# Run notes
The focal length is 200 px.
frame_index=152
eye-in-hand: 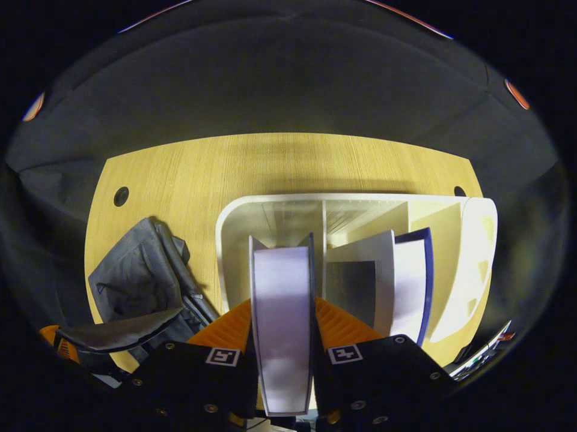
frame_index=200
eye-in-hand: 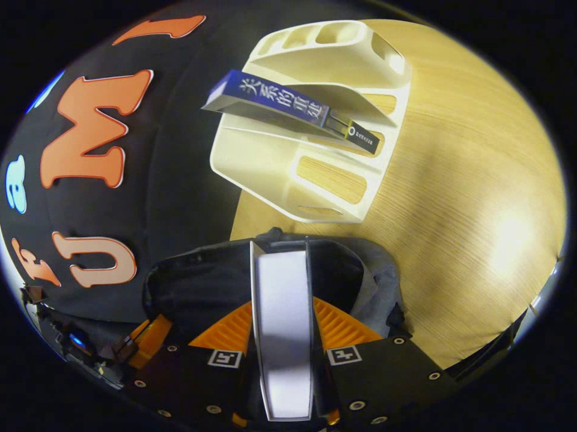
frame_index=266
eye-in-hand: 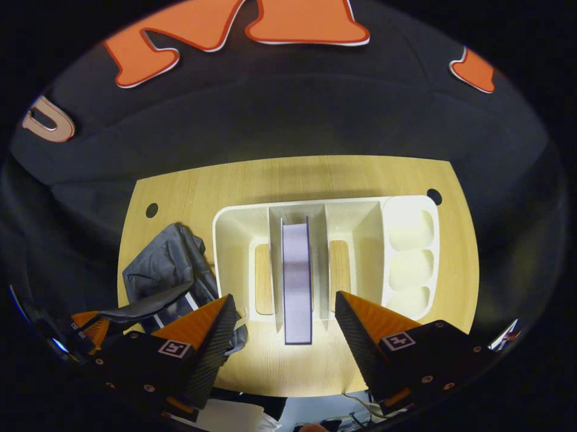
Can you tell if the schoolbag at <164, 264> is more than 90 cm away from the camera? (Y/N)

N

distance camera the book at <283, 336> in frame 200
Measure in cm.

9.5 cm

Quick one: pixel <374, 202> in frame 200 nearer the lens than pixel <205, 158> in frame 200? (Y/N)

Y

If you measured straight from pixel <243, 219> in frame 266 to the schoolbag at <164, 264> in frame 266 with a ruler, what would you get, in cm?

26.8 cm

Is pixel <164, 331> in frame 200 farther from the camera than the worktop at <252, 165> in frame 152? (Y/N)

N

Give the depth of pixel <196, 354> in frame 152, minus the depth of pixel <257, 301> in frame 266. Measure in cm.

-34.1 cm

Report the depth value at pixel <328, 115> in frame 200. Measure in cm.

18.5 cm

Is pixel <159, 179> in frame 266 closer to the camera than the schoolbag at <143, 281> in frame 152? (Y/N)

N

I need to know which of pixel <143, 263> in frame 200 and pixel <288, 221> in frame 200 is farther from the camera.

pixel <143, 263> in frame 200

